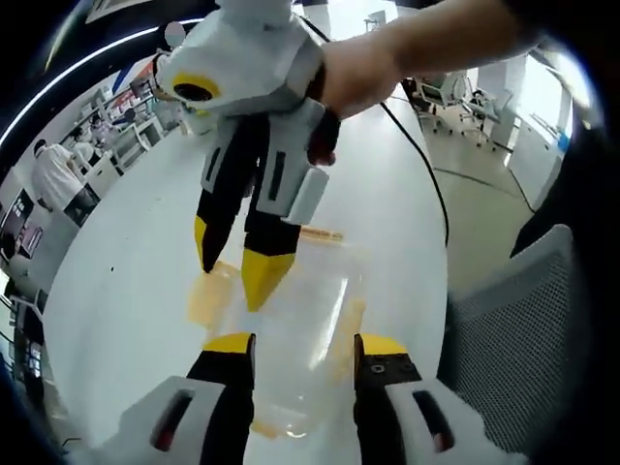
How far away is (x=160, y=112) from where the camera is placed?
1568 millimetres

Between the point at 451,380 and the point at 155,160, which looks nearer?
the point at 451,380

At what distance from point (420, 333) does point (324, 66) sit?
10.01 inches

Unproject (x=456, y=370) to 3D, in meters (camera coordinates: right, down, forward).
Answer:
(0.173, 0.152, 0.152)

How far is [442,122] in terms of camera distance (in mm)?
2309

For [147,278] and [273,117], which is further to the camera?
[147,278]

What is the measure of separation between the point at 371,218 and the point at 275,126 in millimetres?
224

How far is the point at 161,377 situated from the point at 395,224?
40.1 cm

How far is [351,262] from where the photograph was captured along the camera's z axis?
0.254 metres

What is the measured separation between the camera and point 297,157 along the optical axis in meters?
0.097

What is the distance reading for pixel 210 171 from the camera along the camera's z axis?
0.461 feet

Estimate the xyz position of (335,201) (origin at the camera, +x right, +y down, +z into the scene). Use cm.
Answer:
(4.5, -6.1, 32.3)

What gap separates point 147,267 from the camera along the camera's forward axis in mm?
292

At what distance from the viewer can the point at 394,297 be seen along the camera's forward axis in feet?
0.711

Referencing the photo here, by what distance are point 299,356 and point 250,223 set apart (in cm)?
15.5

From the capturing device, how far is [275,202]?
10.6 cm

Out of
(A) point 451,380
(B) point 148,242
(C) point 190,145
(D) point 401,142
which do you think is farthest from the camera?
(C) point 190,145
